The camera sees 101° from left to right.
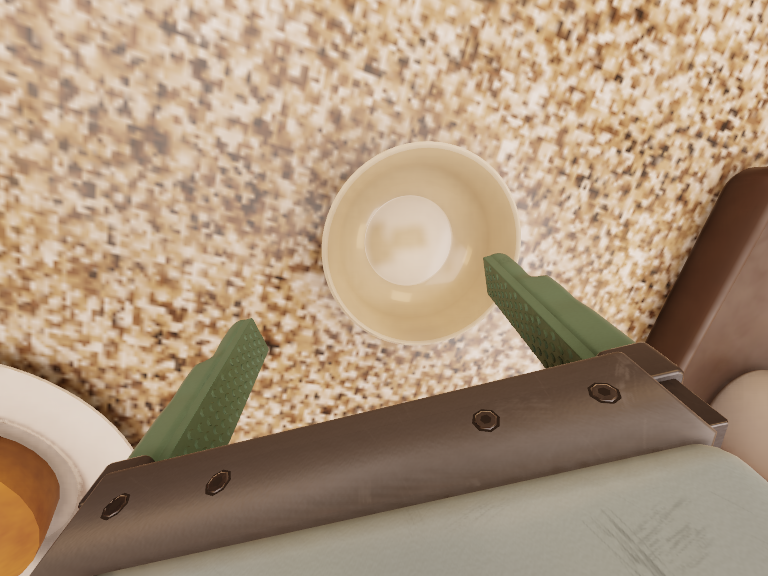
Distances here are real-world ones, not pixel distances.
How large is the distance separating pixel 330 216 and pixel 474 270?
101 millimetres

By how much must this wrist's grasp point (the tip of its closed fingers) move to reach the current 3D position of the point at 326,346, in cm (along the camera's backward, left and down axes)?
(-7.4, 3.5, 3.3)

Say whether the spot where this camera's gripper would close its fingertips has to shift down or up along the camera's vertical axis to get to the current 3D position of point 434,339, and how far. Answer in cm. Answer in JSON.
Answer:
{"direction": "down", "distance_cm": 2.2}

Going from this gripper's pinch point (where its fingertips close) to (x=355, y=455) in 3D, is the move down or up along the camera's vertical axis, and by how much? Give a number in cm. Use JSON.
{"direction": "down", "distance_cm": 2.2}

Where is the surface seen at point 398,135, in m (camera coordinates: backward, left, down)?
(-0.194, -0.009, -0.093)

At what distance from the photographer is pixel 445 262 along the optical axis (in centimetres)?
21.5

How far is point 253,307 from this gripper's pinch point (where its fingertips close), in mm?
99

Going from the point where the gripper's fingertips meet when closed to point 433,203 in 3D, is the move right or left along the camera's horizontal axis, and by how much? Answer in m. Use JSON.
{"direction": "right", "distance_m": 0.038}

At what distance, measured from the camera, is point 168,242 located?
0.626 feet

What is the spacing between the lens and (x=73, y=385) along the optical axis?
0.677 feet

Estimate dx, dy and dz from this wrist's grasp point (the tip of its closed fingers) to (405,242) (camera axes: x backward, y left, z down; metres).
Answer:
(-0.054, -0.020, -0.038)

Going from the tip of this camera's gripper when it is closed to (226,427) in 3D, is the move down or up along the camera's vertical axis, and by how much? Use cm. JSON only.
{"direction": "down", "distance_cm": 4.1}

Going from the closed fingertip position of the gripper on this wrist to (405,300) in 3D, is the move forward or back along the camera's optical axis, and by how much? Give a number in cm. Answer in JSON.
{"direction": "forward", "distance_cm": 6.0}

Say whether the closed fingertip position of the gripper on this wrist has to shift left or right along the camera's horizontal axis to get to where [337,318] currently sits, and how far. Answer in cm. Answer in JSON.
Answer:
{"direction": "left", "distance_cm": 2.6}

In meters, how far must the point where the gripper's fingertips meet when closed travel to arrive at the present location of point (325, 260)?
0.034

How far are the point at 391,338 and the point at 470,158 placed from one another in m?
0.104

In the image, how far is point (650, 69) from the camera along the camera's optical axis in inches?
8.11

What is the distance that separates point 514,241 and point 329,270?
0.104 m

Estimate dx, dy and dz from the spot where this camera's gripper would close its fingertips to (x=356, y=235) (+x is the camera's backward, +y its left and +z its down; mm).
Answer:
(-44, 11, -41)

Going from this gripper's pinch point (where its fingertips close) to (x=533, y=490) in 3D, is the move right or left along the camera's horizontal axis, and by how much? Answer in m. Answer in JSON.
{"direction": "right", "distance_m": 0.027}
